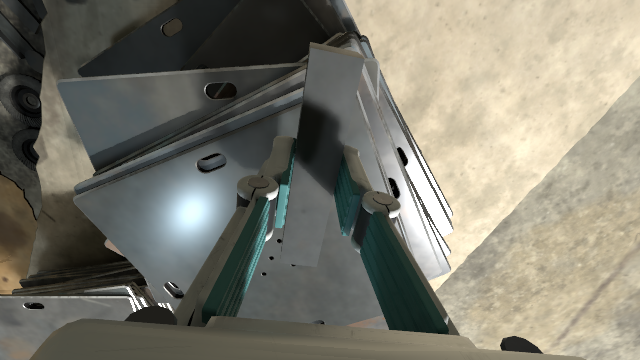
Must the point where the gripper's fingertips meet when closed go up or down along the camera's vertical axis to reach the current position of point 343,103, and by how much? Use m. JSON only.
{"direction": "up", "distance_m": 0.033}

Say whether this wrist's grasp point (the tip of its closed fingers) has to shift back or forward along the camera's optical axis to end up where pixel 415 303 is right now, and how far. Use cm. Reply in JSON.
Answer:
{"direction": "back", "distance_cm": 8.5}

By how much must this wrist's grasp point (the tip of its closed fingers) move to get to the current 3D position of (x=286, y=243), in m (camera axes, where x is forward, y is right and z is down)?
(0.016, -0.018, 0.044)

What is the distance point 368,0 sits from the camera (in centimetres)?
36.1

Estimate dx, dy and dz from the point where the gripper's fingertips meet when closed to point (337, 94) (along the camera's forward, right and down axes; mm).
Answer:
(-27, 11, -37)

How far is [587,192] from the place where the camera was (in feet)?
2.230

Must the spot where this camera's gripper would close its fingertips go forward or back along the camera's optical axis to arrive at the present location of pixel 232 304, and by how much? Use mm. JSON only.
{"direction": "back", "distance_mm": 87}

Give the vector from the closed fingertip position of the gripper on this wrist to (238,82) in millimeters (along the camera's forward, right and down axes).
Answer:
(63, -60, -71)

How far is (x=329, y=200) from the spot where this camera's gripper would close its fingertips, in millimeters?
18

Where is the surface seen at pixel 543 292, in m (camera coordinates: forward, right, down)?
(0.828, 0.611, 0.308)

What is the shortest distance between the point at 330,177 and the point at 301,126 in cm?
3.3

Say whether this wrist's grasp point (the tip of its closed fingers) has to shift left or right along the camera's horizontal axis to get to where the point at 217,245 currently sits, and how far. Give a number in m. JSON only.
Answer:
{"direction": "left", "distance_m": 0.031}

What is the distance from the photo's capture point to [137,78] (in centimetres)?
23.1

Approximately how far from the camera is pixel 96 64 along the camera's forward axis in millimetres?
340

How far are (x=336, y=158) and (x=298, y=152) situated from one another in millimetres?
20

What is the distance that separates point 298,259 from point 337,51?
0.125 meters

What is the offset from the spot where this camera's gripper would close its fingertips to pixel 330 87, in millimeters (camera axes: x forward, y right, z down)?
(-29, 8, -39)

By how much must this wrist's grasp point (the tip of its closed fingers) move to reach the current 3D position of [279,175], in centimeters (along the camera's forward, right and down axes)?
(-3.5, -1.5, 0.2)

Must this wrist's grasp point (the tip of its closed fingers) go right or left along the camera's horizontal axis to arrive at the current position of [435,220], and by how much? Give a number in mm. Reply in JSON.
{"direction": "right", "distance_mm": 136}

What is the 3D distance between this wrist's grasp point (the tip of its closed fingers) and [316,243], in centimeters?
4.7
